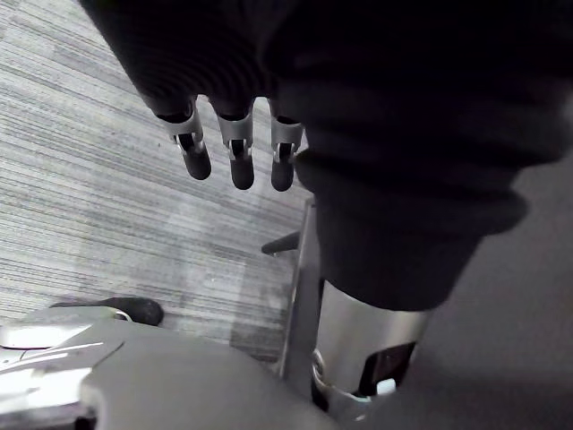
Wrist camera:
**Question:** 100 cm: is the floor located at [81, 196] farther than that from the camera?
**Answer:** No.

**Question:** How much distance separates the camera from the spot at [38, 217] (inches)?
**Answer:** Roughly 19.4 in.

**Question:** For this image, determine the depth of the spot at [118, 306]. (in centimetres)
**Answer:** Roughly 49.3 cm.

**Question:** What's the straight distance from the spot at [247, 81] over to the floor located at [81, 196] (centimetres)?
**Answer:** 60.2 cm

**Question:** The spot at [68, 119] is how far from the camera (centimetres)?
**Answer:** About 52.1 cm from the camera.

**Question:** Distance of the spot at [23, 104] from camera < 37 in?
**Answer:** Yes.

